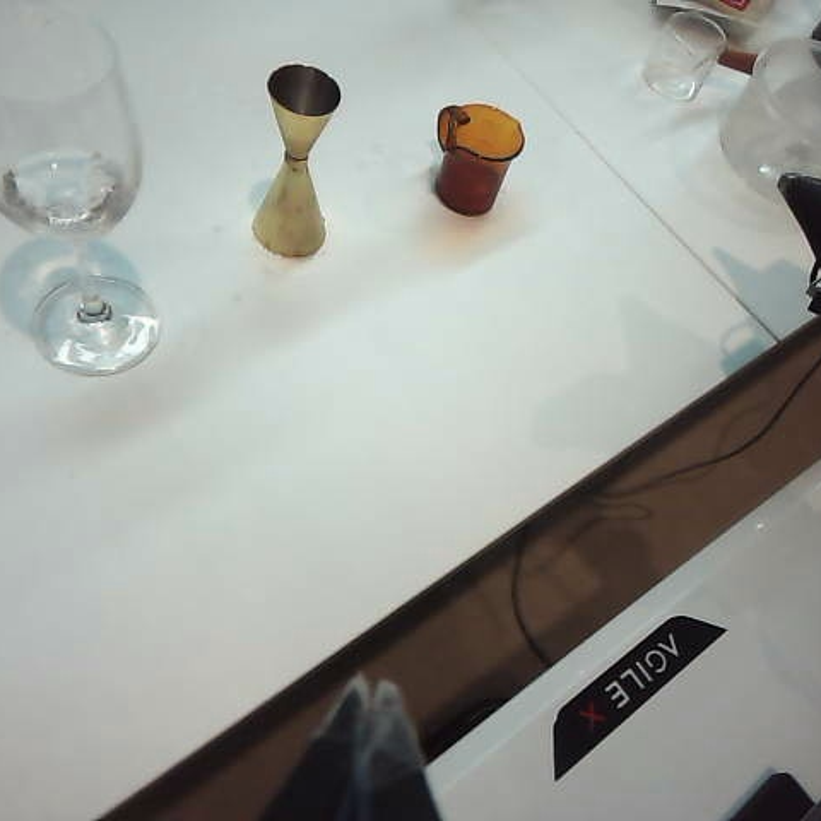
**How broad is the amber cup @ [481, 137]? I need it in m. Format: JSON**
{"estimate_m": 0.052}

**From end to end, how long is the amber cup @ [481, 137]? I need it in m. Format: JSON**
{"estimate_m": 0.079}

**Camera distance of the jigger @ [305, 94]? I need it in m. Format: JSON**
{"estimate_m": 0.474}

